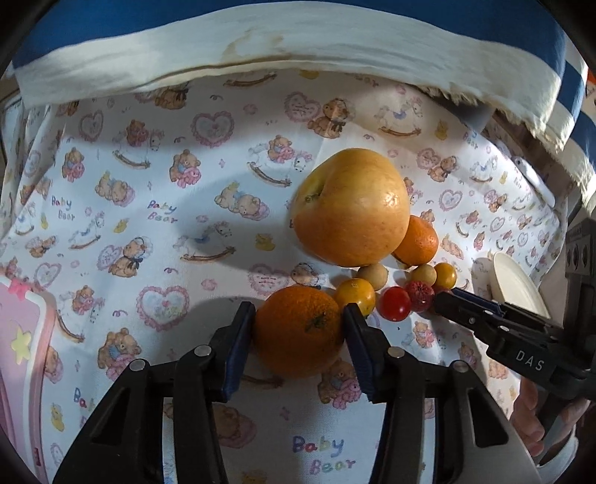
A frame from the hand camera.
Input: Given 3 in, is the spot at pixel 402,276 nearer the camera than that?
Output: no
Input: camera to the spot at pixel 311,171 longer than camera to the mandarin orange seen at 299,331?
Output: yes
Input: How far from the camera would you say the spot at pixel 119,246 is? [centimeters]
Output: 14.2 cm
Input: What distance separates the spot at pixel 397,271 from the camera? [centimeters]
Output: 19.7 cm
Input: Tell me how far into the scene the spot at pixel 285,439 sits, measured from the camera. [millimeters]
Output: 89 mm
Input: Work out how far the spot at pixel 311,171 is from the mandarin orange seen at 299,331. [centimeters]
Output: 14.7 cm
